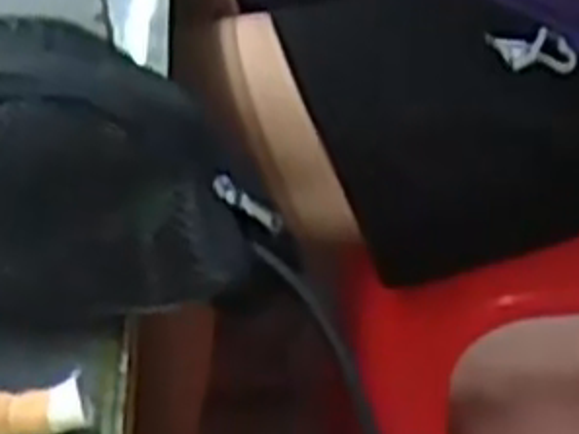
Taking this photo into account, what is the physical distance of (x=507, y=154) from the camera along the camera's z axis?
2.927ft

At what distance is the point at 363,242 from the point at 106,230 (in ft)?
1.73

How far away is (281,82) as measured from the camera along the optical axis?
0.93 meters

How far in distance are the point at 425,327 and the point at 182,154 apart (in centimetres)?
61.4

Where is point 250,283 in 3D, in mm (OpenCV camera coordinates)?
(-13, 22, 435)

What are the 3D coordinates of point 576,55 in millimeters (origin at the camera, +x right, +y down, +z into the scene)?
(194, -109, 880)

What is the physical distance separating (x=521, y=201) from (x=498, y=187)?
24mm

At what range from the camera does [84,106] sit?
0.42 meters

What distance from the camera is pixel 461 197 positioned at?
92.1cm

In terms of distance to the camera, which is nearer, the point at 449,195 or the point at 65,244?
the point at 65,244

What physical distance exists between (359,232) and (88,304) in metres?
0.52

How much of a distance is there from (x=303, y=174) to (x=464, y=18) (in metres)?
0.16

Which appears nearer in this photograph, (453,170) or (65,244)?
(65,244)

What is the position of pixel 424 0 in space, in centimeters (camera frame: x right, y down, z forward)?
(9.7, -15.5, 93.4)

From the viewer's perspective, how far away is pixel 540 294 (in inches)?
39.07

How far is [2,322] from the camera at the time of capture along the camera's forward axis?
442 millimetres

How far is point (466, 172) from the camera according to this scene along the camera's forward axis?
904 mm

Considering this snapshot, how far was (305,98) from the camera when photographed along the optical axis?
0.92m

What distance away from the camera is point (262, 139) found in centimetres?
93.8

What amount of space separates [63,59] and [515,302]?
619mm
